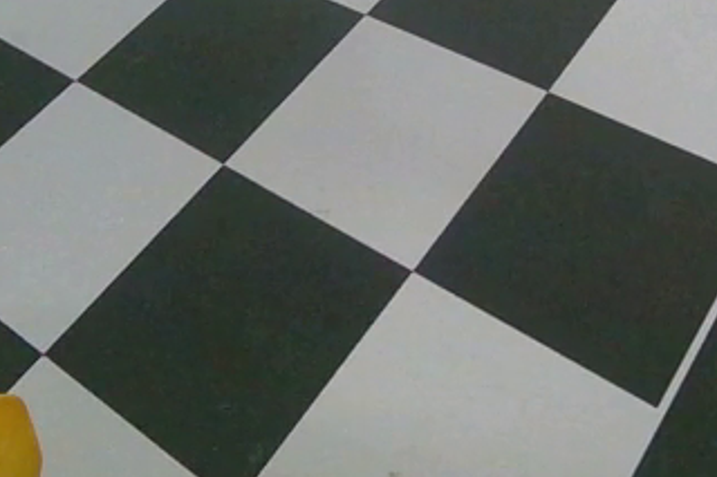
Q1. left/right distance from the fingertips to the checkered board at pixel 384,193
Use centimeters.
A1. 1.3 cm to the left

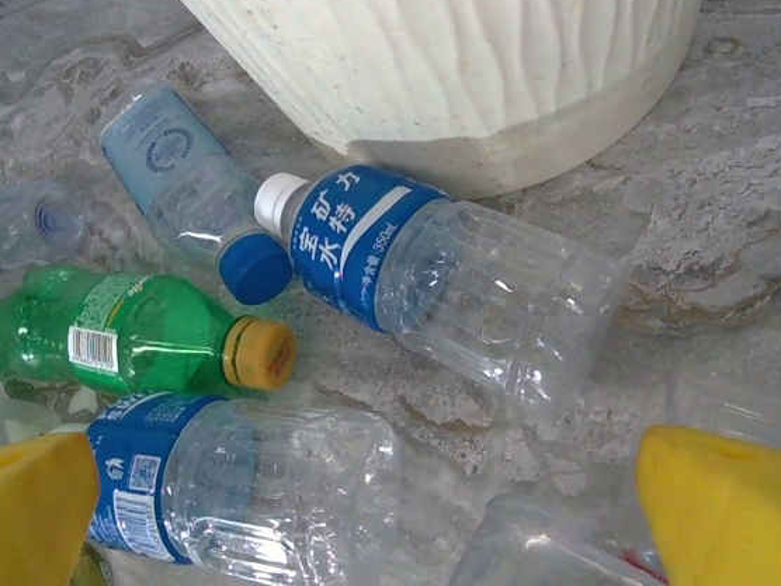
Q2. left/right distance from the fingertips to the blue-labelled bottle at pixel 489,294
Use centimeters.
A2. 4.1 cm to the right

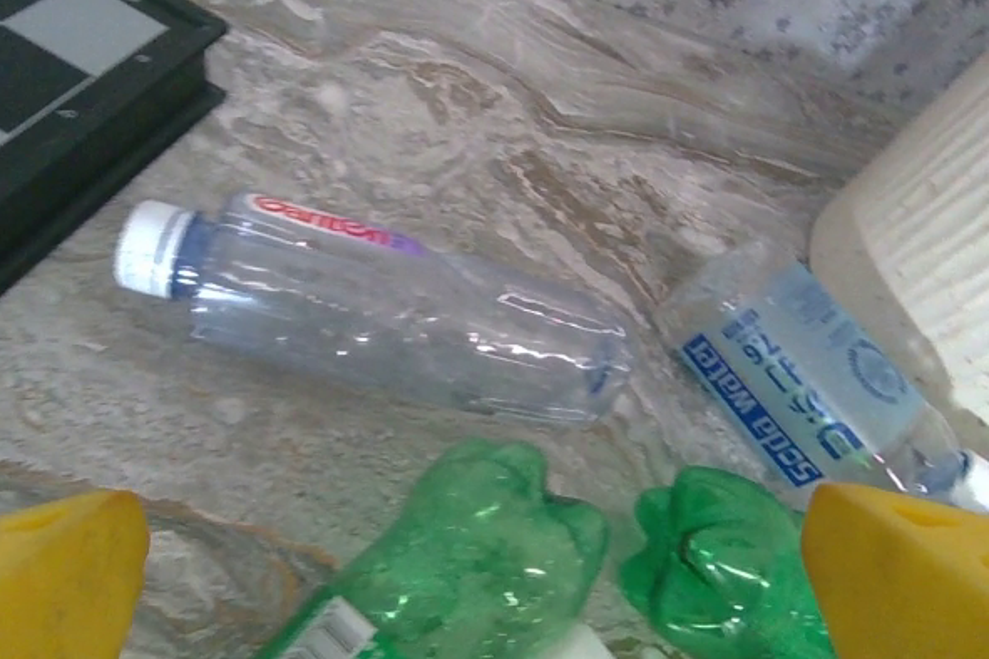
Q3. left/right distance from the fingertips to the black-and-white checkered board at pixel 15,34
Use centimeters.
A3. 17.0 cm to the left

